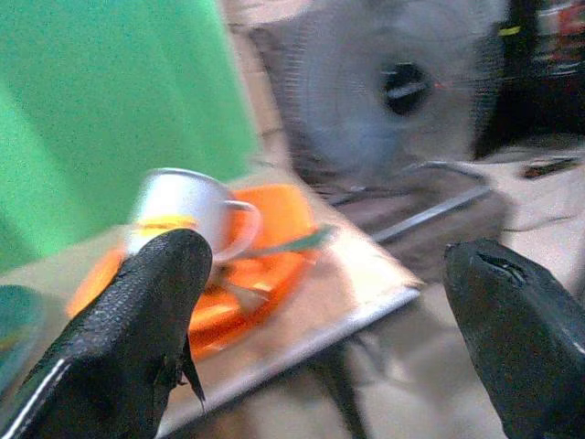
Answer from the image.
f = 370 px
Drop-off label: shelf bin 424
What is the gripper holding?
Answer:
The gripper isn't holding anything.
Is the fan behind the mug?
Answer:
No, the fan is off to the right, past the table's edge.
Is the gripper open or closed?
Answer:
The gripper is open.
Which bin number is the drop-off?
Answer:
The drop-off is shelf bin 424.
For the white mug @ (188, 220) and point (324, 71), which is farther from the camera?
Answer:
Point (324, 71), by depth.
